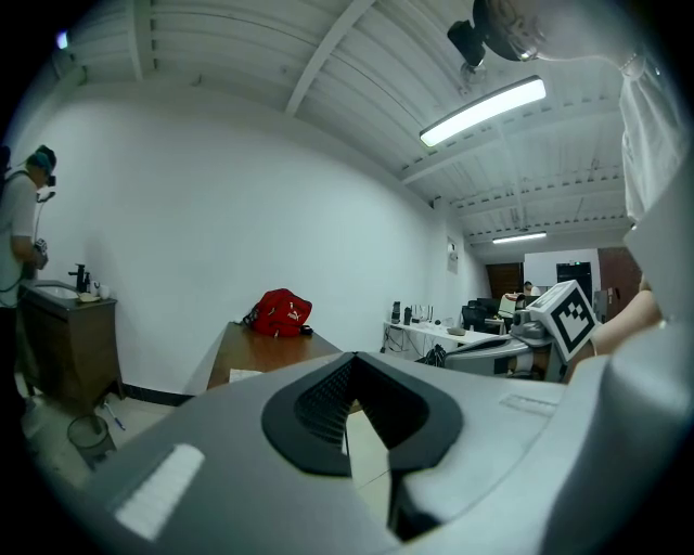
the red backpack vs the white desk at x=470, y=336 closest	red backpack
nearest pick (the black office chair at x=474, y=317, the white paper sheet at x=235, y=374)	white paper sheet
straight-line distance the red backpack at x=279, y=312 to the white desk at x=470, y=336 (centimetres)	159.5
